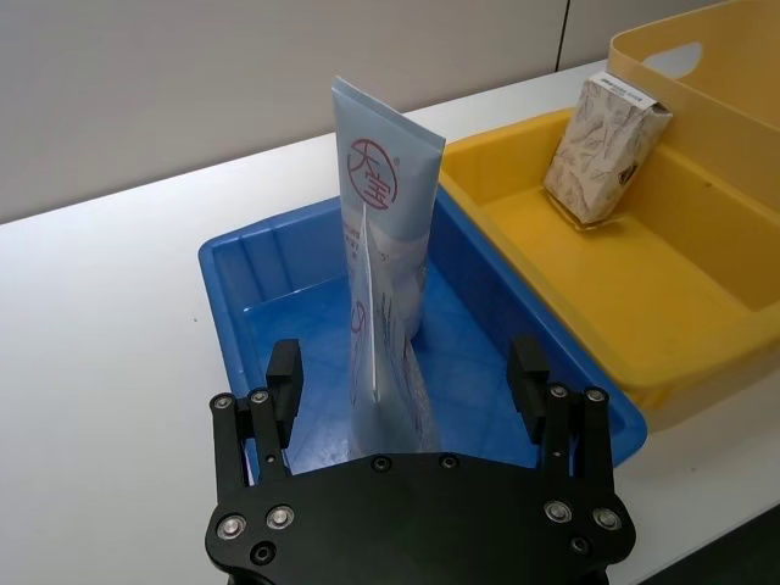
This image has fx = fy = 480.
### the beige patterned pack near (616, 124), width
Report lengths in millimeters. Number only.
70

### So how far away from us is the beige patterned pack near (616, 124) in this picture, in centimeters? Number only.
36.9

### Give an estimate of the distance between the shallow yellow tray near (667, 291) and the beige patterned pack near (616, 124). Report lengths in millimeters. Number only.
136

